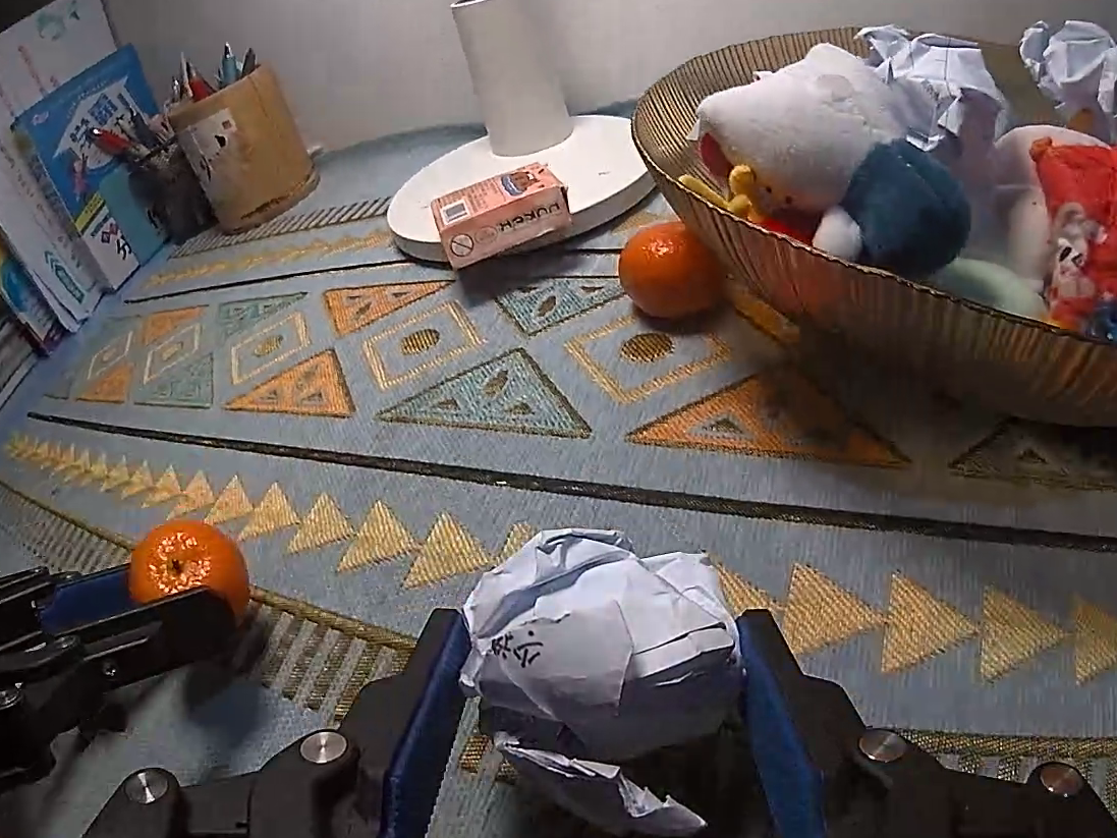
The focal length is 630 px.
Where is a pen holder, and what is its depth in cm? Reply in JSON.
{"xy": [242, 146], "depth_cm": 37.3}
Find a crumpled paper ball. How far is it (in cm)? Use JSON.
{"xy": [601, 645], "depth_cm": 9.8}
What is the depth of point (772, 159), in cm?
14.7
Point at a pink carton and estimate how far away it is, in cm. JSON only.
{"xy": [499, 227], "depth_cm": 24.7}
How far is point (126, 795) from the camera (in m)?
0.06
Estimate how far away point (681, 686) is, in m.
0.10
